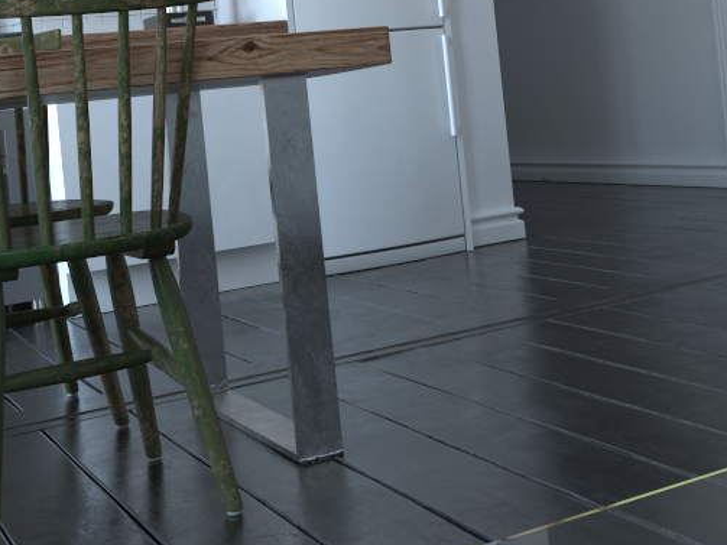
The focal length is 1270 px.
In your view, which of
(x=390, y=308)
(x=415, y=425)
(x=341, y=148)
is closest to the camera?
(x=415, y=425)

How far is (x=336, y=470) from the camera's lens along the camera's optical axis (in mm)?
2189

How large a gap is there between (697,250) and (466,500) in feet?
7.51

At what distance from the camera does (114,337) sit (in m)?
3.69

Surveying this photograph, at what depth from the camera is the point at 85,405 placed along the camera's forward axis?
2.87 metres

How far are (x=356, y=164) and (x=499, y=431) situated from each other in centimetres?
222

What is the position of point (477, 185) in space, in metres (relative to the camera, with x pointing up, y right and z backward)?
(0.32, 0.42, -4.70)

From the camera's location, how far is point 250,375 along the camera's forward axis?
296cm

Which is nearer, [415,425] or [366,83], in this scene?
[415,425]

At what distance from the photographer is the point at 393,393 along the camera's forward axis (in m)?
2.65

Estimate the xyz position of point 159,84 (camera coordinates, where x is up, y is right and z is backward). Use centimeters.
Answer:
(28, -30, -189)

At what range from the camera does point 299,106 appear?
2184 millimetres

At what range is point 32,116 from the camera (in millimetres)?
1806

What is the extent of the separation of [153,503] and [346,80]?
8.05ft

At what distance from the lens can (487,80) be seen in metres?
4.69

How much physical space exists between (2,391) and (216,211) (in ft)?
7.74

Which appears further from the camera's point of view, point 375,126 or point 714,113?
point 714,113

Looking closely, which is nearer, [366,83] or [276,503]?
[276,503]

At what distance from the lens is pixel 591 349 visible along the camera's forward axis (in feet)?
9.26

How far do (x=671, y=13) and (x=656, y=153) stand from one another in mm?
711

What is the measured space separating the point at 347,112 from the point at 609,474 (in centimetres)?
257

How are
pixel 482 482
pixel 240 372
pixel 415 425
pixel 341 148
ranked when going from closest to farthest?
1. pixel 482 482
2. pixel 415 425
3. pixel 240 372
4. pixel 341 148

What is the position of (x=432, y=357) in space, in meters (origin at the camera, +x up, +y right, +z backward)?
(-0.19, 0.16, -2.93)
